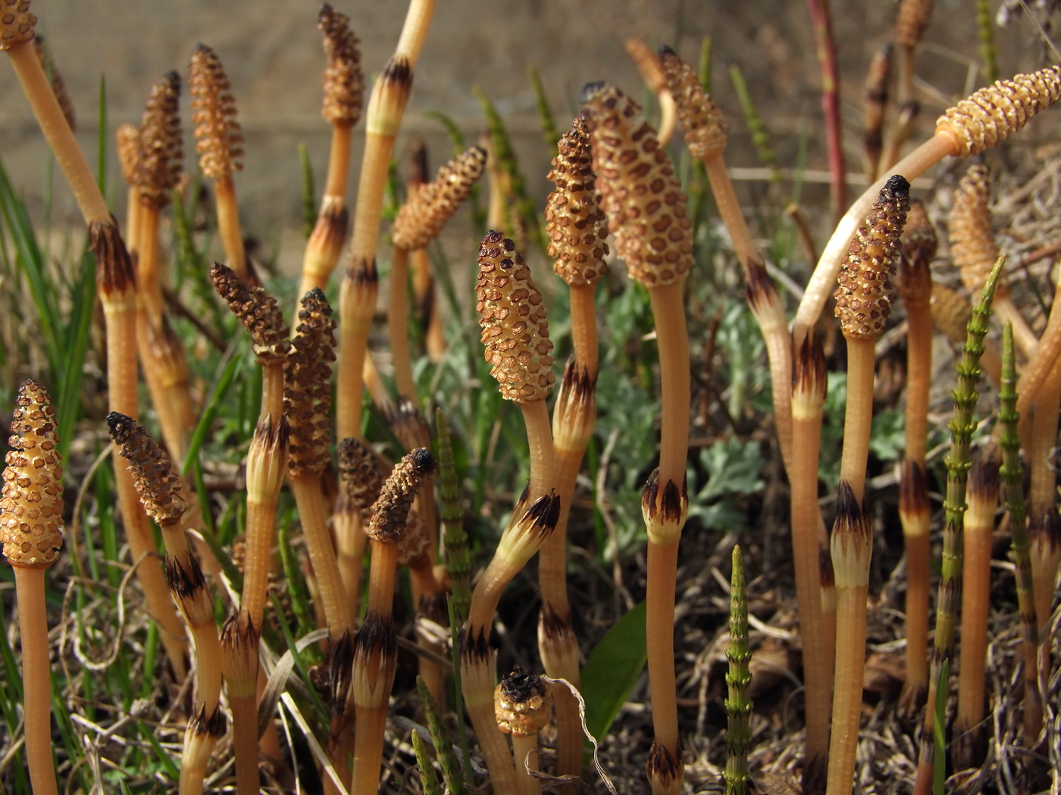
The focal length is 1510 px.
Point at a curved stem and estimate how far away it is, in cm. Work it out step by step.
Pixel: (852, 224)
Edge pixels: (793, 338), (941, 132)
Size in the image = √((941 − 793)² + (338 − 132)²) = 254 px
Physical size ≈ 4.2 cm
Depth = focal length × physical size / size in the image = 1510 × 4.2 / 254 = 25.0 cm
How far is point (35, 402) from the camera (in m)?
0.24
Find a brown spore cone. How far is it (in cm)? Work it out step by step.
Pixel: (638, 190)
Edge pixels: (602, 84), (671, 283)
Size in the image = √((671 − 602)² + (283 − 84)²) = 211 px
Physical size ≈ 2.9 cm
Depth = focal length × physical size / size in the image = 1510 × 2.9 / 211 = 20.8 cm
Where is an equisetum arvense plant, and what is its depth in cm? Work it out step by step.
Pixel: (570, 413)
Edge pixels: (559, 773), (580, 116)
Size in the image = √((580 − 559)² + (773 − 116)²) = 657 px
Physical size ≈ 10.9 cm
Depth = focal length × physical size / size in the image = 1510 × 10.9 / 657 = 25.1 cm
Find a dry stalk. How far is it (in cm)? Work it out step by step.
Pixel: (915, 442)
Edge pixels: (912, 709), (915, 201)
Size in the image = √((915 − 912)² + (709 − 201)²) = 508 px
Physical size ≈ 9.5 cm
Depth = focal length × physical size / size in the image = 1510 × 9.5 / 508 = 28.2 cm
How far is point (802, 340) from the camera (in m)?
0.26
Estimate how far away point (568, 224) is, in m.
0.23
